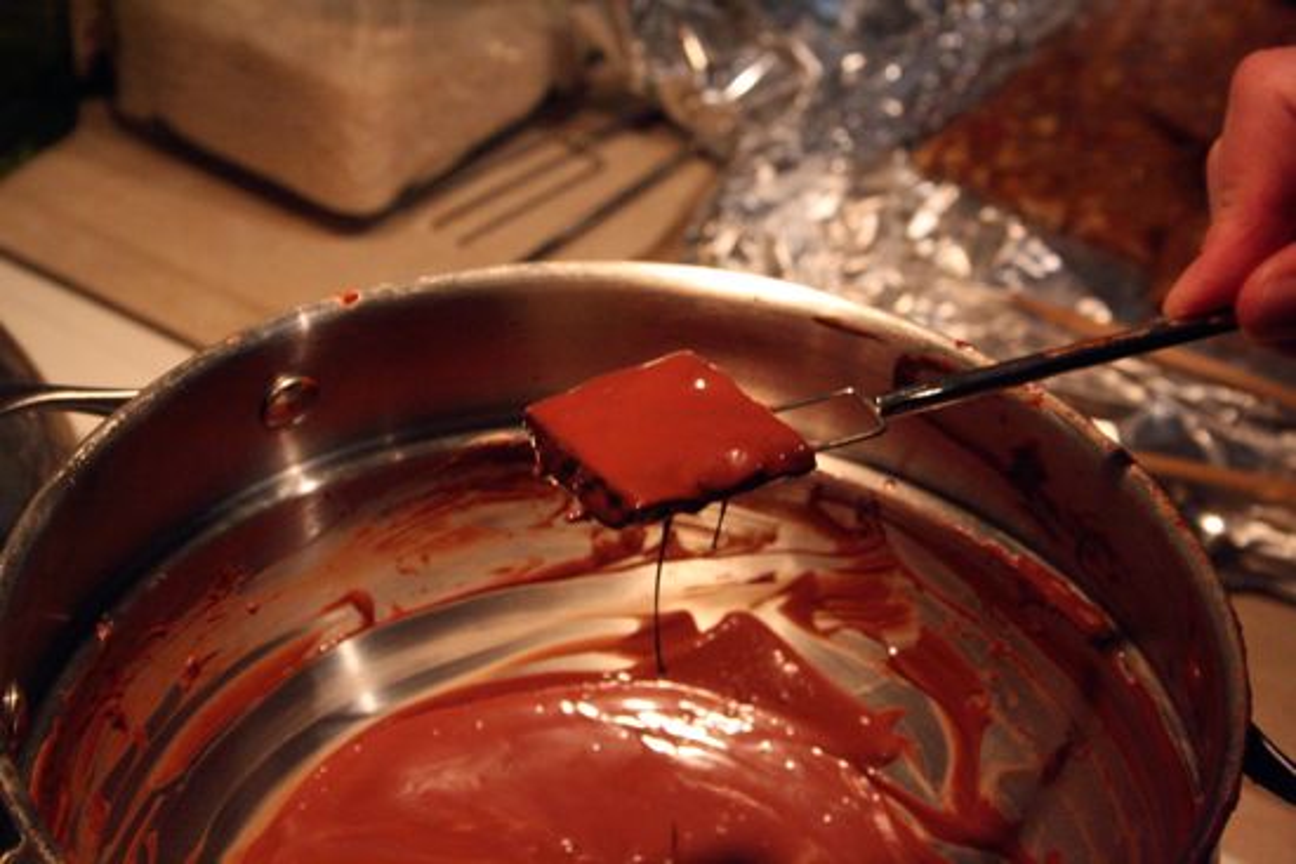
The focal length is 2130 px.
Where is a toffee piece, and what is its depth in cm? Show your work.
Location: (660, 441)
Opposite edges: (533, 439), (804, 441)
Apparent size = sqrt((804 - 533)^2 + (441 - 439)^2) = 271 px
Actual size: about 5.4 cm
Depth = focal length * actual size / apparent size = 2130 * 5.4 / 271 = 42.4 cm
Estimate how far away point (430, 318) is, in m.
0.469
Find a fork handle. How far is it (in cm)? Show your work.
Location: (1052, 363)
Opposite edges: (877, 406), (1235, 321)
Apparent size = sqrt((1235 - 877)^2 + (406 - 321)^2) = 368 px
Actual size: about 7.4 cm
Depth = focal length * actual size / apparent size = 2130 * 7.4 / 368 = 42.8 cm
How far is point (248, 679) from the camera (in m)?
0.485
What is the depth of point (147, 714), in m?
0.456
